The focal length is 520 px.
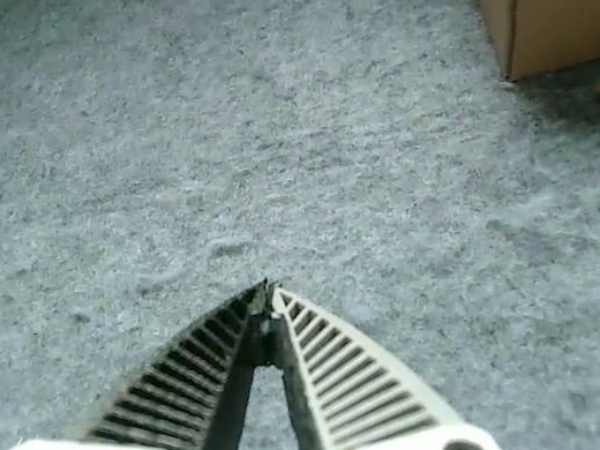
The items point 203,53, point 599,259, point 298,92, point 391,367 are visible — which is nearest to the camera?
point 391,367

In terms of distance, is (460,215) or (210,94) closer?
(460,215)

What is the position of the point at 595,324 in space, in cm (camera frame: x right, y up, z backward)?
(8.2, -2.8, -14.6)

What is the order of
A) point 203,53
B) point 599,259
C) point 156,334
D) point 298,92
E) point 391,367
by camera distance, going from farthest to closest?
1. point 203,53
2. point 298,92
3. point 156,334
4. point 599,259
5. point 391,367

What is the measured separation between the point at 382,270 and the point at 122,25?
190mm

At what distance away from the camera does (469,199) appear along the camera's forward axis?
0.171 meters

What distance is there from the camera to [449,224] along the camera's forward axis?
17.0 cm

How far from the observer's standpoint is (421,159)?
0.182 m

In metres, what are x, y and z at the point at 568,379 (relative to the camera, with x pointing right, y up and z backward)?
(0.073, -0.042, -0.143)

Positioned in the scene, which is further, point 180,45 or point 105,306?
point 180,45

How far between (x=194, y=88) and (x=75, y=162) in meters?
0.064

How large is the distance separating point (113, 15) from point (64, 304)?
0.503 ft

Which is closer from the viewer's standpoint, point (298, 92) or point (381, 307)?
point (381, 307)

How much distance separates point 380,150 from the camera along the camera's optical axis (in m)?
0.189

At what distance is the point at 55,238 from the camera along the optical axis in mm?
223

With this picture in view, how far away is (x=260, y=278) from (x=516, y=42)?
114 millimetres

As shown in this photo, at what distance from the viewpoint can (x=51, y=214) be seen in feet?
0.752

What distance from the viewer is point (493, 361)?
15.1cm

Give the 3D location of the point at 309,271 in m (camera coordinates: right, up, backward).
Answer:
(0.003, -0.016, -0.179)

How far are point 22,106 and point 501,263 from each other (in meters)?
0.239

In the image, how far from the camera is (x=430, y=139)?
0.184 meters

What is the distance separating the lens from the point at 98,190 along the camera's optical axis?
0.226 metres

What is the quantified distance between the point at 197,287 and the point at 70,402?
6.1 cm
